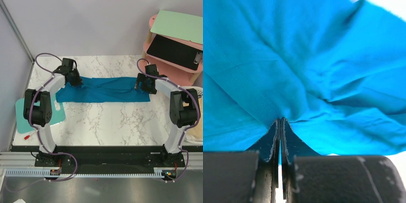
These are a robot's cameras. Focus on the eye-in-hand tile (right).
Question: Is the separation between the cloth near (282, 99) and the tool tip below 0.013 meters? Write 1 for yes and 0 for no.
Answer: 0

